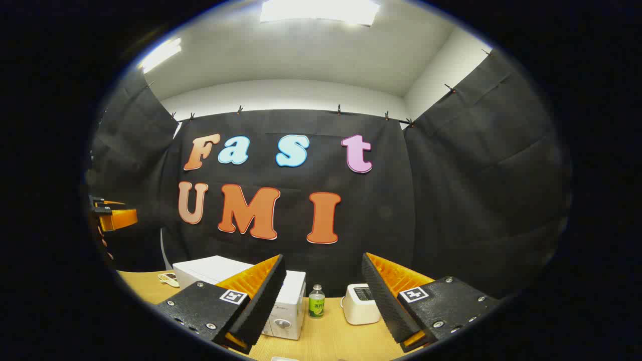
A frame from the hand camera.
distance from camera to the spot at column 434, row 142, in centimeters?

80.3 centimeters

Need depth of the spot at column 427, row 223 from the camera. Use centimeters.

72.6 centimeters

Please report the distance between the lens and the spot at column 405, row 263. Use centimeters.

71.0 centimeters

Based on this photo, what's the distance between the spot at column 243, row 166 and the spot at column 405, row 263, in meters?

1.136 meters

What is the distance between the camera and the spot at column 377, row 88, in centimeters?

192.8 centimeters

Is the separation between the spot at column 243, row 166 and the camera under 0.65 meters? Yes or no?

No

